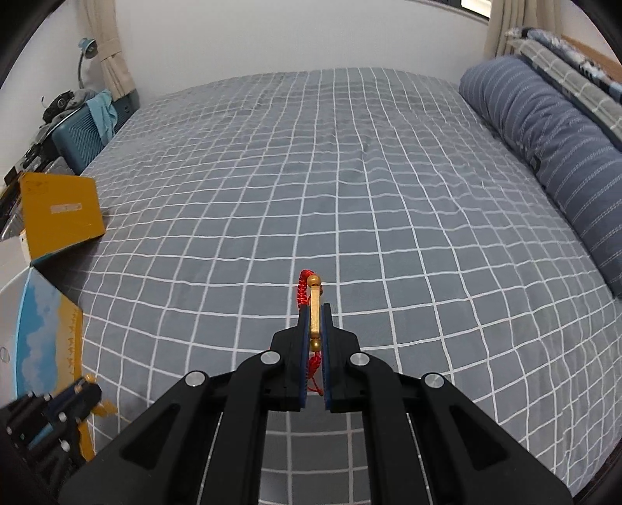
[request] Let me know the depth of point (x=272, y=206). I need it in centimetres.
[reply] approximately 34.2 cm
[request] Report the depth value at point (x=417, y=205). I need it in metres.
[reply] approximately 0.334 m
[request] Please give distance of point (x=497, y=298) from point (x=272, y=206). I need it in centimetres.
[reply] approximately 32.7 cm
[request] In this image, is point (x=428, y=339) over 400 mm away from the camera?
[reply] no
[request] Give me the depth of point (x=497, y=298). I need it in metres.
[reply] approximately 0.221 m
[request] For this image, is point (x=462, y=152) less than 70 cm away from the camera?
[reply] yes
